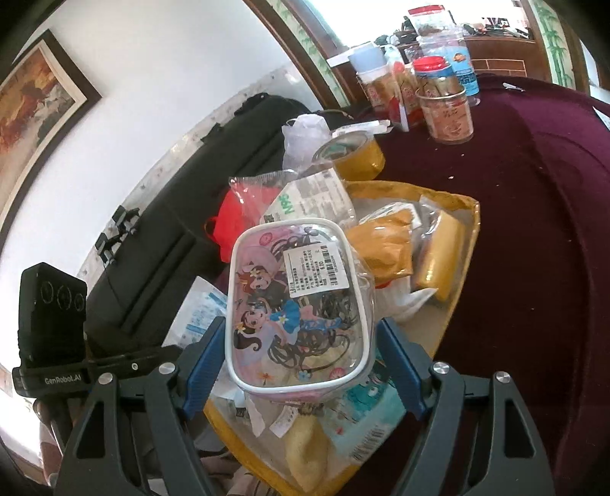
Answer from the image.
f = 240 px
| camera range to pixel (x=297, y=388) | 9 cm |
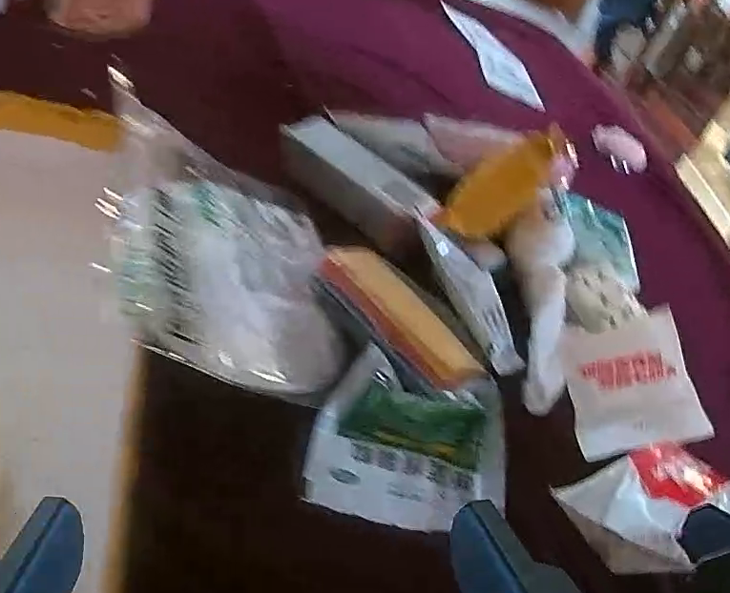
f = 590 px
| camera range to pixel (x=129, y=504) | 18 cm |
